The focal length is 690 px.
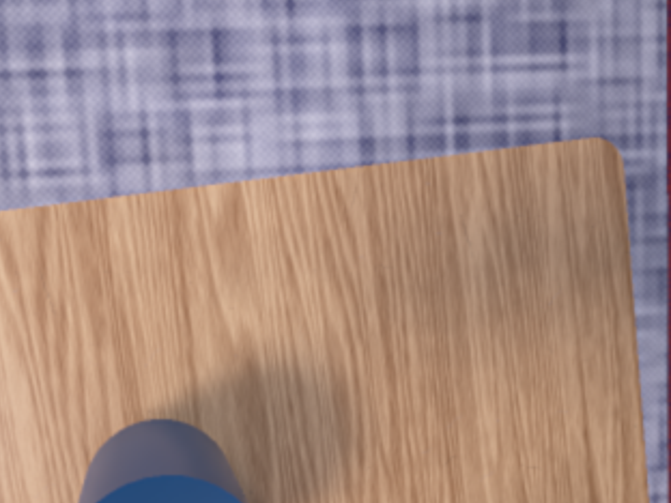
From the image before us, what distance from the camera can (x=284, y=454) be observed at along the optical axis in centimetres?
24.1

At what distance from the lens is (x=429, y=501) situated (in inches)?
10.06

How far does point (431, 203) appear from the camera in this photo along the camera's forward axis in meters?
0.260

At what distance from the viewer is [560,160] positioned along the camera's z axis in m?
0.274

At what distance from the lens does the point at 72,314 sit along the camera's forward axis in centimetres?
22.3

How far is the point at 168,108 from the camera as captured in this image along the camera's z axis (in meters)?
0.235

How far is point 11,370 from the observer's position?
21.6cm

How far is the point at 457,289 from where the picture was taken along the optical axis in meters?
0.261

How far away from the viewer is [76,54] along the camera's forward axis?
0.228 m

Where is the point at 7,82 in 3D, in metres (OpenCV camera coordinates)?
(-0.108, -0.055, 0.221)
